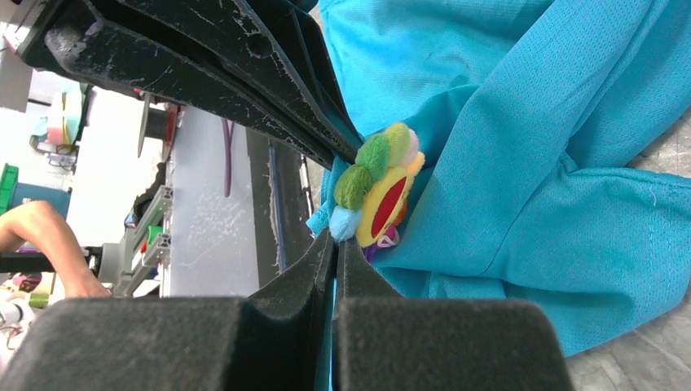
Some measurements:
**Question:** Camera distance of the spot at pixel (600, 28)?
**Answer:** 15.3 centimeters

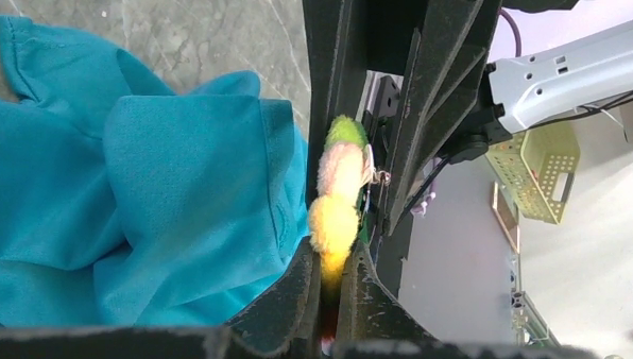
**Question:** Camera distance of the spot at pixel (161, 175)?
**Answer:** 18.4 centimeters

